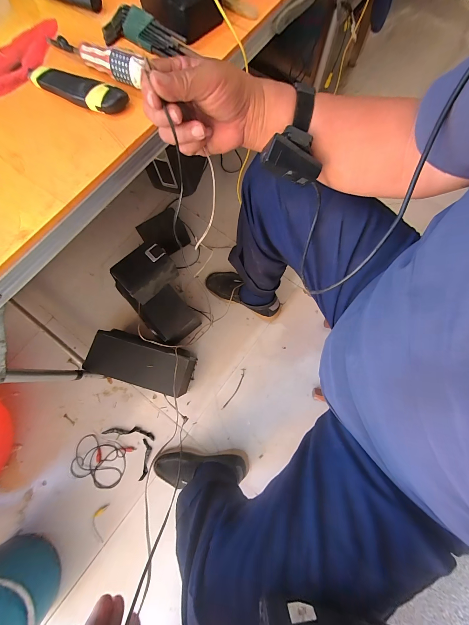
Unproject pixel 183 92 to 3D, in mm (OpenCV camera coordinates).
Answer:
(-49, -210, 226)

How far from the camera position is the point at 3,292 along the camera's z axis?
297 mm

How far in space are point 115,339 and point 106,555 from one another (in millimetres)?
559

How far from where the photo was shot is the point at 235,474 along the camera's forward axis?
0.595 metres

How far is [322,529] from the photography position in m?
0.271

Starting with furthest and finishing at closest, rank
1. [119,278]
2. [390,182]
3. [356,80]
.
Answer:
[356,80]
[119,278]
[390,182]

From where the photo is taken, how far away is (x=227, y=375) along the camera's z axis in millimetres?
772

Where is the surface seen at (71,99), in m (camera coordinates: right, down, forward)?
(-0.224, -0.291, 0.324)

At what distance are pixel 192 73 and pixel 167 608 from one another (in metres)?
1.101

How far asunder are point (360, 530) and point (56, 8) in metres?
0.849

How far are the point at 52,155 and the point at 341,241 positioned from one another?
415 mm

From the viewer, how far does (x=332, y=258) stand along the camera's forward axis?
0.365m

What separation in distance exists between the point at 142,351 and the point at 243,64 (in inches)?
25.25

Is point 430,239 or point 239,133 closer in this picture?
point 430,239

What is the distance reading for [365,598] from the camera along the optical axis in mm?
236

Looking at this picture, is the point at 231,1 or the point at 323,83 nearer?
the point at 231,1

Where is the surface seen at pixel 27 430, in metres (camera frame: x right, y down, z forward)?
(-0.614, 0.351, 0.703)

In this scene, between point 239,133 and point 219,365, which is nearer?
point 239,133

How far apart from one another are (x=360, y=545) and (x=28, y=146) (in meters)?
0.632

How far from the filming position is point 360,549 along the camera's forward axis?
0.260 meters

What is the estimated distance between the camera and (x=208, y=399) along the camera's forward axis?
750 millimetres

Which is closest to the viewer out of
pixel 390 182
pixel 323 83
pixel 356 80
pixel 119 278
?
pixel 390 182

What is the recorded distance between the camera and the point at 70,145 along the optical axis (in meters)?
0.318
